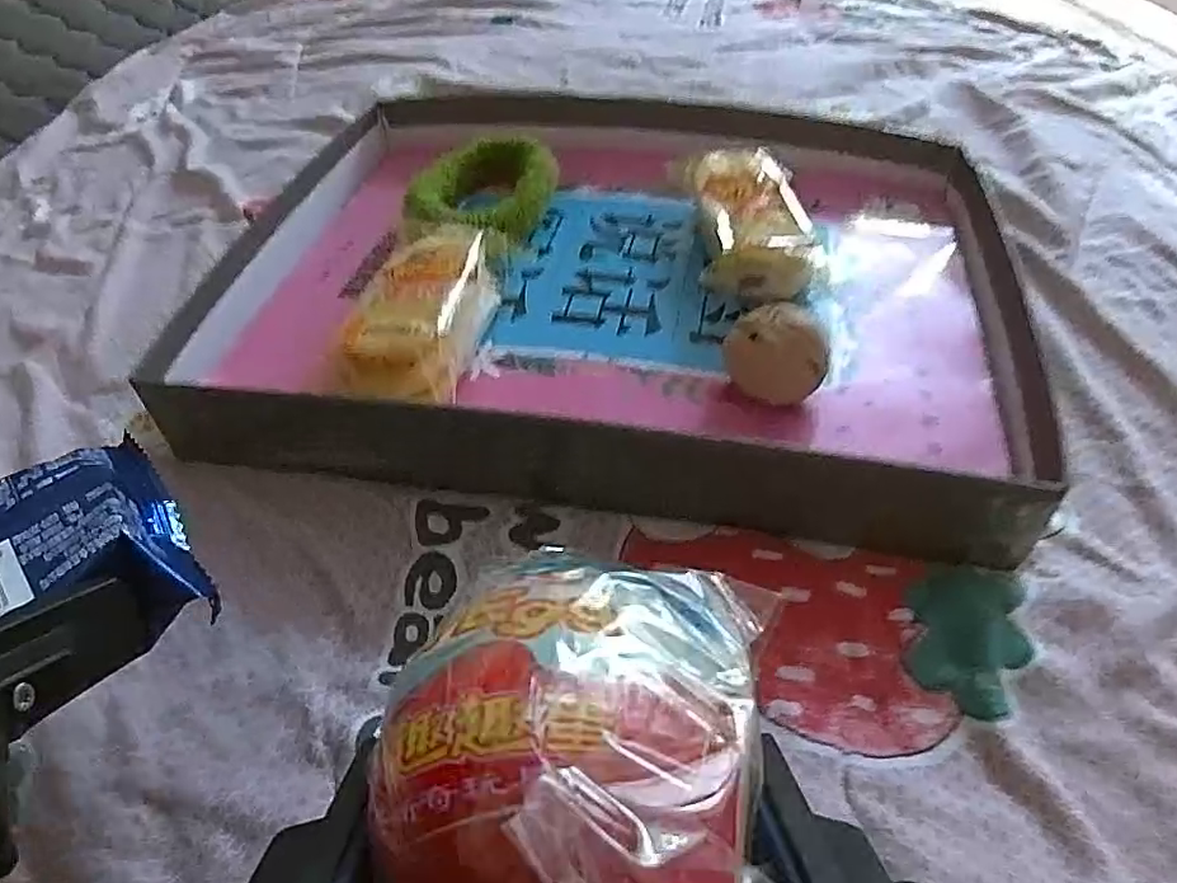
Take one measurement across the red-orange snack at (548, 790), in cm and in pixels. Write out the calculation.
True size ≈ 4.4 cm
Opposite edges: (375, 768), (751, 816)
Size in the image = √((751 − 375)² + (816 − 768)²) = 379 px
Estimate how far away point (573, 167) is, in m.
0.348
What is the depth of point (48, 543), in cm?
14.0
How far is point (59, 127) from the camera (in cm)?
46.7
